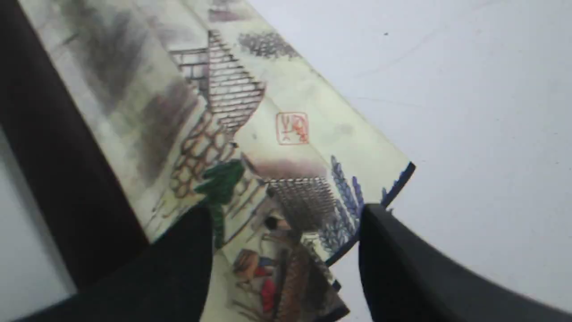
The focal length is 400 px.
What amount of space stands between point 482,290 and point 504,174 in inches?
6.59

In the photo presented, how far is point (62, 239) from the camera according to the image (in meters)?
0.147

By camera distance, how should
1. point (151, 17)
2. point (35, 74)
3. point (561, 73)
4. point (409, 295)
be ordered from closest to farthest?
point (409, 295), point (35, 74), point (151, 17), point (561, 73)

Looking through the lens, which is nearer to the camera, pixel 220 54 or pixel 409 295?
pixel 409 295

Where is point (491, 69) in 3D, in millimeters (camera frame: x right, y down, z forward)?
(111, -36, 214)

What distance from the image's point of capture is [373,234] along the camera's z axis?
0.105 m

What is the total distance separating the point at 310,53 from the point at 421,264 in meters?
0.119

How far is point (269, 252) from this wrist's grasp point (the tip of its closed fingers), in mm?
24

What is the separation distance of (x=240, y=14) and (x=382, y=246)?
4.49 inches

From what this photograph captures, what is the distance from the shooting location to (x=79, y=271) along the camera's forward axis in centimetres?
14.8

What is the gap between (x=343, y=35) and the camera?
0.187 m

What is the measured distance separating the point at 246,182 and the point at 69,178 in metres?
0.062

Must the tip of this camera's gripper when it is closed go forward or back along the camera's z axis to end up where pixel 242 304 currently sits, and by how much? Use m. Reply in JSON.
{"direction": "forward", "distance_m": 0.030}

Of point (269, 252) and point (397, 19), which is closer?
point (269, 252)

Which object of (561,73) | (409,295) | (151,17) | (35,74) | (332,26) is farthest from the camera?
(561,73)

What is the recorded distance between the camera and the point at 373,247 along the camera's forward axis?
10.6 cm

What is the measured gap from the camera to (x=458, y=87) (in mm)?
207

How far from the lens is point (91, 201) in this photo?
0.143 m

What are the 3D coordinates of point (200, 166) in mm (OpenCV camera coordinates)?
(-28, 10, 138)

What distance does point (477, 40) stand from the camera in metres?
0.211

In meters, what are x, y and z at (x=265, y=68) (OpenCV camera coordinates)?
(-0.007, -0.030, 0.174)

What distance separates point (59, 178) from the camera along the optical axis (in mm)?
141

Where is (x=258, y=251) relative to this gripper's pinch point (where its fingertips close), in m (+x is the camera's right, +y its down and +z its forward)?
(-0.010, 0.011, 0.021)

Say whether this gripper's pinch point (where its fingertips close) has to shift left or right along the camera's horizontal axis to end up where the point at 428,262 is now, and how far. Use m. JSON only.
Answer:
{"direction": "right", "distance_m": 0.028}

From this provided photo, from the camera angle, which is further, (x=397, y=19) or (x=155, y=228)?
(x=397, y=19)

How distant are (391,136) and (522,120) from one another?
83 millimetres

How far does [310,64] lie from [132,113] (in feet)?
0.267
